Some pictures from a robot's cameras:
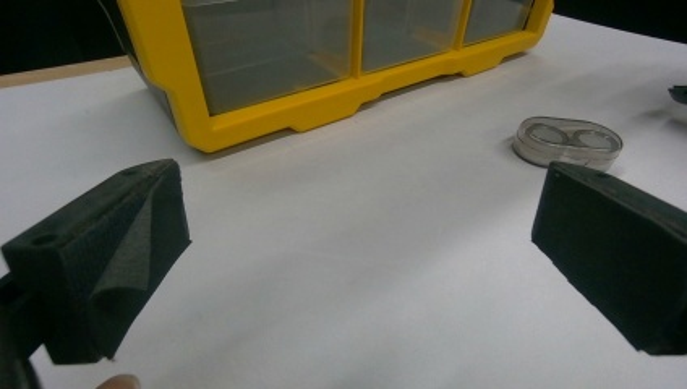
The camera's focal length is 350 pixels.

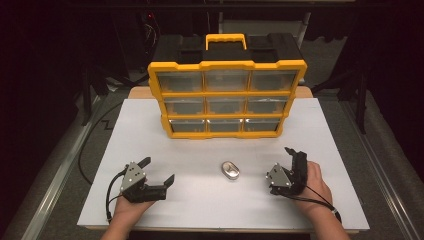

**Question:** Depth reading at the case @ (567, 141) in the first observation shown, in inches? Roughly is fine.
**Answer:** 9 in

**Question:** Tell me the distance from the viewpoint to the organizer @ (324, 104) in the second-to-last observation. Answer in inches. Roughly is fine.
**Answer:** 10 in

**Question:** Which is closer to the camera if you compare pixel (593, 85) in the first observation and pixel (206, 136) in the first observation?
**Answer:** Pixel (206, 136) in the first observation

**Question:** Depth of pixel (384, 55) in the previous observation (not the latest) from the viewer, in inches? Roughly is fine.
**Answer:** 11 in

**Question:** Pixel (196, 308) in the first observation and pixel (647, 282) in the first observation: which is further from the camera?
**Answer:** Pixel (196, 308) in the first observation

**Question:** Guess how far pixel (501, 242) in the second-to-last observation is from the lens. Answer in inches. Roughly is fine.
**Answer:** 7 in

